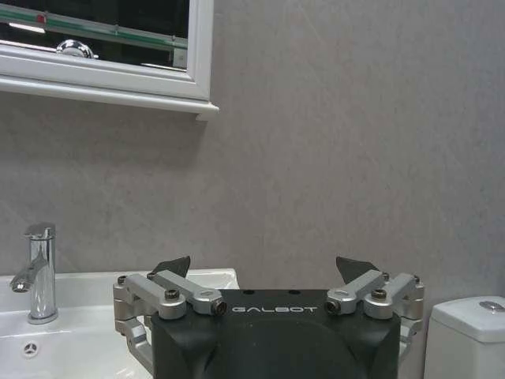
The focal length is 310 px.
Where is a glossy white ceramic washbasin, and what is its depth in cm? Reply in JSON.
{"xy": [77, 347], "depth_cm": 57.4}
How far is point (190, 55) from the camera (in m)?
0.630
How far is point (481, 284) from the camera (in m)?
1.082
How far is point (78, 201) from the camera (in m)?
0.678
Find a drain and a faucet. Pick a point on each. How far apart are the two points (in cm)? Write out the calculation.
Drain: pixel (30, 349), depth ≈ 55.4 cm
Faucet: pixel (44, 309), depth ≈ 60.0 cm
Offset across the image ≈ 5.3 cm
Depth offset = 60.0 - 55.4 = 4.6 cm
Distance = sqrt(offset across the image^2 + depth offset^2) = sqrt(5.3^2 + 4.6^2) = 7.0 cm
